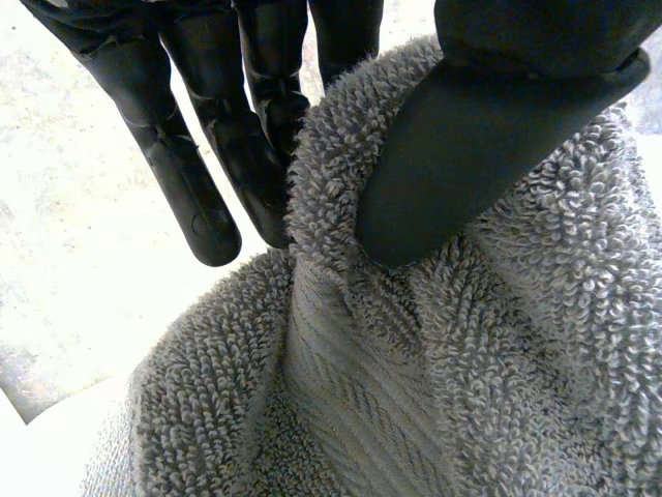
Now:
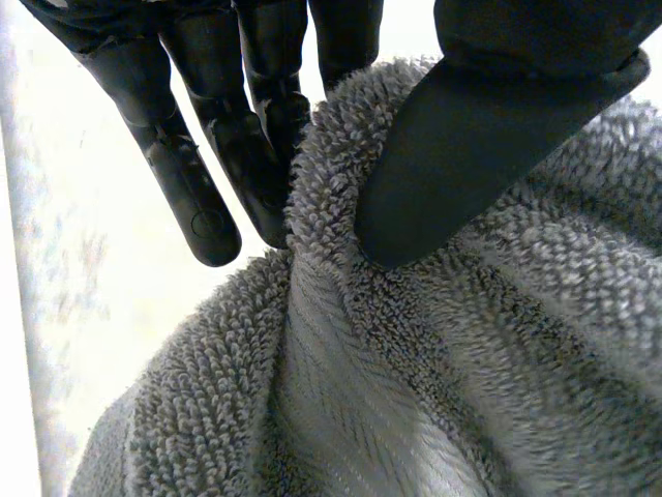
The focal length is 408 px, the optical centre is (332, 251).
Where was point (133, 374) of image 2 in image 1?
[65, 268]
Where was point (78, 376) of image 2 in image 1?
[1, 286]
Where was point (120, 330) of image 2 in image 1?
[30, 226]
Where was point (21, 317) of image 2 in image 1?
out of view
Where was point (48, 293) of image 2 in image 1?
out of view
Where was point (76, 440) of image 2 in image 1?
[29, 350]
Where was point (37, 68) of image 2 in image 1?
out of view
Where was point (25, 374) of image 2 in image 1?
out of view
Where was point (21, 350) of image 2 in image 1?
out of view
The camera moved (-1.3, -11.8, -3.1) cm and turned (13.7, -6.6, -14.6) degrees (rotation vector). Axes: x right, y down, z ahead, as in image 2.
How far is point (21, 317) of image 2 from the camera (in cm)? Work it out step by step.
In image 1: out of view, so can't triangulate
Estimated depth ~ 60.4 cm
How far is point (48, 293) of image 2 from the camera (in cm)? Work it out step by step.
In image 1: out of view, so can't triangulate
Estimated depth ~ 61.9 cm
